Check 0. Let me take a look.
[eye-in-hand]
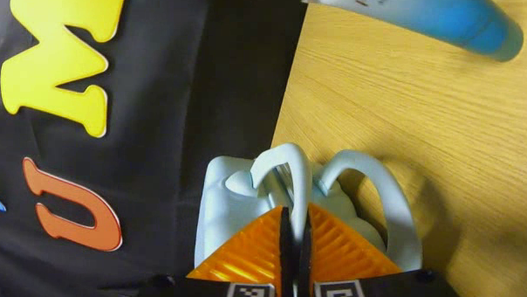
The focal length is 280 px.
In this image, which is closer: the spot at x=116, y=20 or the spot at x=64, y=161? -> spot at x=116, y=20
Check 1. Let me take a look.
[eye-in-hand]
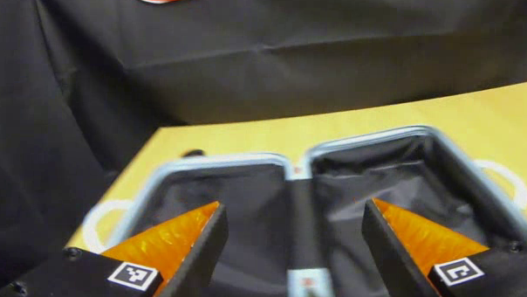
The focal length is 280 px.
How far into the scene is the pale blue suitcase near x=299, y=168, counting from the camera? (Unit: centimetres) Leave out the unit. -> 35
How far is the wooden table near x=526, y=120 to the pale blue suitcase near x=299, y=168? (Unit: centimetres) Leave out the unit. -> 49
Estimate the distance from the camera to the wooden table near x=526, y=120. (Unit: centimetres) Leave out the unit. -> 38
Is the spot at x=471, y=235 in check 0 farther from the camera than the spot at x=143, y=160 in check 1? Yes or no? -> No.
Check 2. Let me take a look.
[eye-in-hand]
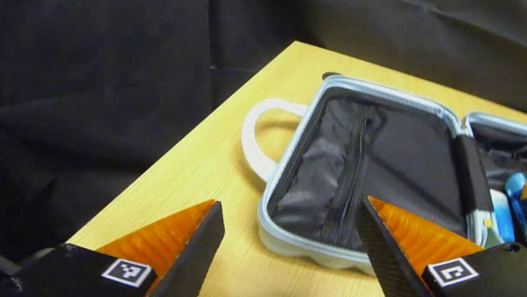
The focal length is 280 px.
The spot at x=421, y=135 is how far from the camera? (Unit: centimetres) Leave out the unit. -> 33
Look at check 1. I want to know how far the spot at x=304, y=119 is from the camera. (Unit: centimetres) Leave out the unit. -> 59
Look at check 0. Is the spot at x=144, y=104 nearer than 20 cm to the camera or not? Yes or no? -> No.
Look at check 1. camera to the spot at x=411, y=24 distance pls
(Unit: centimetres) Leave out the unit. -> 45
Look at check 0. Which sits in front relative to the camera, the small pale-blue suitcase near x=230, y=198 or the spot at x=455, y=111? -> spot at x=455, y=111
